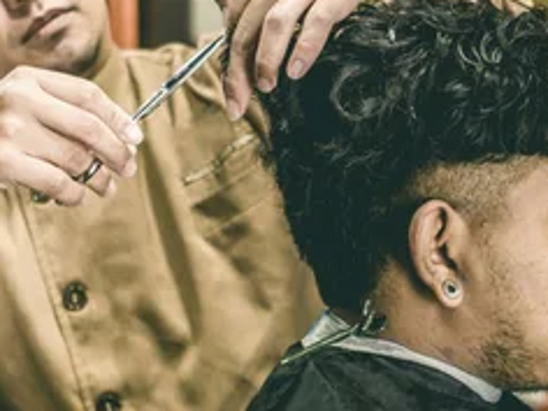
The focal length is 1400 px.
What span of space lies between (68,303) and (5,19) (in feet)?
1.21

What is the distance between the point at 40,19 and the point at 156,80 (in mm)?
237

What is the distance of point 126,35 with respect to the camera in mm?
5277

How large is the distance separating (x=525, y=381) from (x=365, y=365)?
168 mm

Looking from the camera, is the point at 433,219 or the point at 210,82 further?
the point at 210,82

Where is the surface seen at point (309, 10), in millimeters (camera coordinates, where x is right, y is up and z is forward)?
(34, 186, 1334)

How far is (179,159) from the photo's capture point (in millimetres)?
1884

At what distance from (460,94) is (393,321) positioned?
10.3 inches

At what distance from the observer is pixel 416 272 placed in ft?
4.68

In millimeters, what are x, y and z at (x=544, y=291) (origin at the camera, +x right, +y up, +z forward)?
(273, -87, 1400)

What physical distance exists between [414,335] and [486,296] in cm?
9

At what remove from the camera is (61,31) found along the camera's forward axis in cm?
178

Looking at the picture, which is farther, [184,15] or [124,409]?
[184,15]

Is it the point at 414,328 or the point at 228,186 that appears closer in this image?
the point at 414,328

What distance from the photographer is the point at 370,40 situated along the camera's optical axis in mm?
1390

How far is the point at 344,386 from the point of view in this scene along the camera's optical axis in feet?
4.69

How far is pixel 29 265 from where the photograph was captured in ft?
6.03

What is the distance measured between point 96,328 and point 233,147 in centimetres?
30

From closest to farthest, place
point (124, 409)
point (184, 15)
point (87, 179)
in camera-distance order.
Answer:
1. point (87, 179)
2. point (124, 409)
3. point (184, 15)

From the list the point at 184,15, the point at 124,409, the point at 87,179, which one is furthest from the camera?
the point at 184,15

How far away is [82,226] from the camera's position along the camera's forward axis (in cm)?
185

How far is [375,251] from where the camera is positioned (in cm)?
145

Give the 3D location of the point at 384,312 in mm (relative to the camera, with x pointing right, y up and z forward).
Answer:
(116, -113, 1472)
